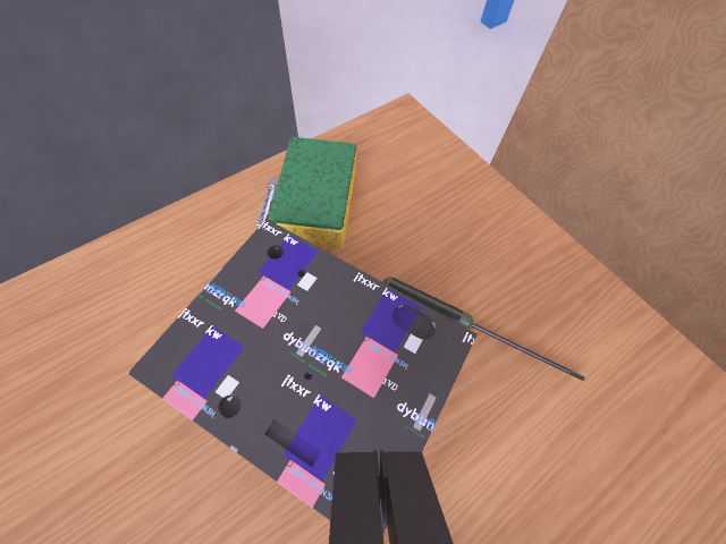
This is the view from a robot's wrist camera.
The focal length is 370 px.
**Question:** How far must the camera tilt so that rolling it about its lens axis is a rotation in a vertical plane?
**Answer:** 62°

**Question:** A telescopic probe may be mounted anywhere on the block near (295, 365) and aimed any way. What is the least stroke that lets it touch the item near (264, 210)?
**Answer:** 3 centimetres

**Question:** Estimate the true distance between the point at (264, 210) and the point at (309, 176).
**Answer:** 5 centimetres

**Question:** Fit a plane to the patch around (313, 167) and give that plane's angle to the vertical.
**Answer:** 90°

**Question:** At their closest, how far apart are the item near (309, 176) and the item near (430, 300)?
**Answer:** 5 centimetres

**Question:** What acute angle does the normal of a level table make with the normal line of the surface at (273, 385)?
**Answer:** 0°

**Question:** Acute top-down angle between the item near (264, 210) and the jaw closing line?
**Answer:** 80°

